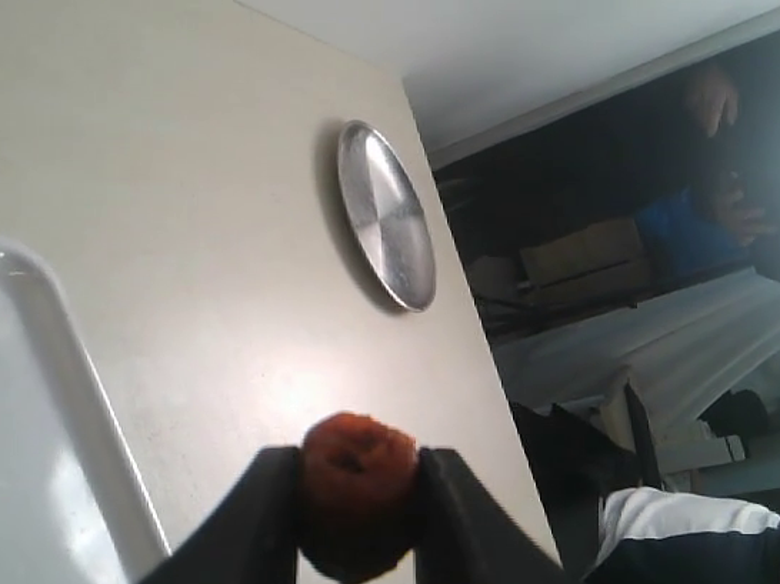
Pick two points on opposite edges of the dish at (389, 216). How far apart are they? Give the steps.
Actual size ~ 19.6 cm
Edges: (350, 121), (421, 310)
Apparent size = sqrt((421 - 350)**2 + (310 - 121)**2) = 202 px
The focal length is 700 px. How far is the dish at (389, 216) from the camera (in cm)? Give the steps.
Depth = focal length * actual size / apparent size = 700 * 19.6 / 202 = 67.9 cm
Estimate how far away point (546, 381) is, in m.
2.006
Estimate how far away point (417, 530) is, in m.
0.112
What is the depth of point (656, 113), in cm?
130.5
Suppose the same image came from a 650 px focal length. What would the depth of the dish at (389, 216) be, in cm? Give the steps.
Depth = focal length * actual size / apparent size = 650 * 19.6 / 202 = 63.1 cm
